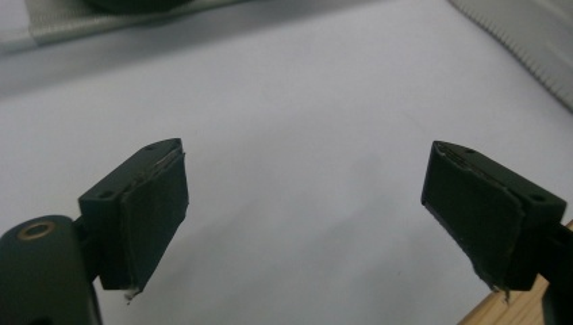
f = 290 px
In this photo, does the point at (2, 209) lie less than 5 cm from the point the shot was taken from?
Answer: No
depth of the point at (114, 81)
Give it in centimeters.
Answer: 17.0 cm or so.
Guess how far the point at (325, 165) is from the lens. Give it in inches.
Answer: It's about 5.8 in away.
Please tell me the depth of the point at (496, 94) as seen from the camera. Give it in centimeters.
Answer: Estimated at 18.9 cm.
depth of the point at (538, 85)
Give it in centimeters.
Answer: Somewhere near 19.7 cm.
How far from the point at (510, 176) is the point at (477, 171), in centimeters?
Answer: Approximately 0.7 cm.
